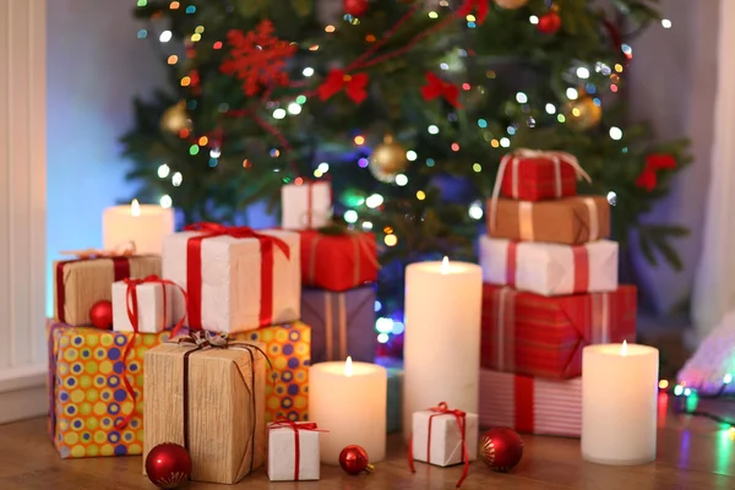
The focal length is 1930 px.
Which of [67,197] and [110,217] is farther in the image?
[67,197]

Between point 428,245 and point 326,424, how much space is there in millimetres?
1154

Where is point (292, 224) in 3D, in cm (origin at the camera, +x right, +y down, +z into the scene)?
(-18, -5, 450)

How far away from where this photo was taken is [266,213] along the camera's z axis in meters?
5.10

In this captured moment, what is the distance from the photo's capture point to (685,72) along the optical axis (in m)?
6.26

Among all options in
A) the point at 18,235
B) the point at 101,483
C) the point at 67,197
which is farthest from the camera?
the point at 67,197

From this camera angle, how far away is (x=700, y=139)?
6.12m

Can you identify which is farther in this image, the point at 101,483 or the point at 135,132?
the point at 135,132

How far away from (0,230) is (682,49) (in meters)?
2.74

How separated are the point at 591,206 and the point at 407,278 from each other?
465 millimetres

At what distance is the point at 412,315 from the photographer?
13.6ft

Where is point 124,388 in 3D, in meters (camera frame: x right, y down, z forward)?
(-0.50, 0.29, 3.94)

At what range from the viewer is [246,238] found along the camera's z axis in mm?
3934

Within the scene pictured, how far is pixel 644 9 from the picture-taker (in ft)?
17.4

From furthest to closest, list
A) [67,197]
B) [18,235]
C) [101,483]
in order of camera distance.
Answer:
[67,197] → [18,235] → [101,483]

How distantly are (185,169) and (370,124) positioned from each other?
1.84ft

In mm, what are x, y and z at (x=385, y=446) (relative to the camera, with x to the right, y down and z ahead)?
(37, 424, 4053)

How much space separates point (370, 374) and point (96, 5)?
2.17 metres

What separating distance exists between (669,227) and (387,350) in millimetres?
946

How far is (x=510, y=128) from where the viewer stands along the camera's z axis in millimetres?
5319

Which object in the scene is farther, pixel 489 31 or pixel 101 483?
pixel 489 31

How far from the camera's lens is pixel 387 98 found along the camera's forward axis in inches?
189

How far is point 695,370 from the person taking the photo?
193 inches
